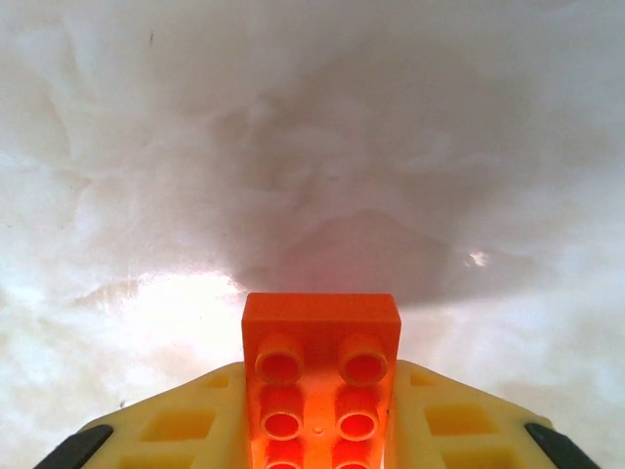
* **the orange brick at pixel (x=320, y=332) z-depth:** 7.8 centimeters
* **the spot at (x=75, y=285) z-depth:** 10.8 centimeters
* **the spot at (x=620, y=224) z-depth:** 9.5 centimeters
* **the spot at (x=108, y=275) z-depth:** 10.6 centimeters
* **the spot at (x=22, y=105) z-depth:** 8.6 centimeters
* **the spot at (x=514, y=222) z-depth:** 9.5 centimeters
